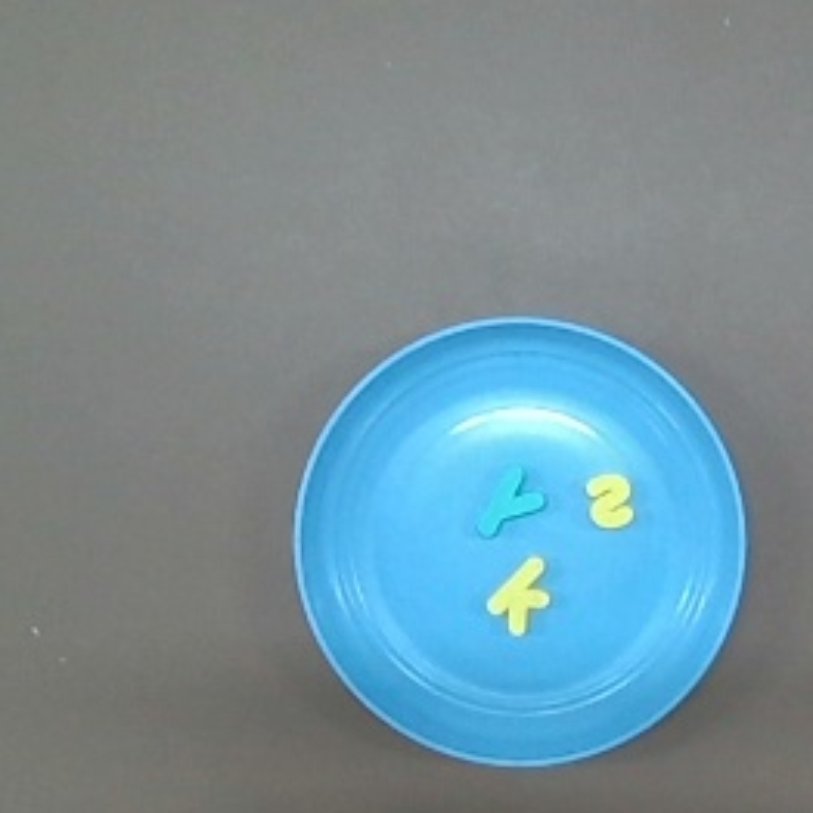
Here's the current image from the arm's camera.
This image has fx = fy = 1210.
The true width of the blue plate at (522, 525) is eight inches.
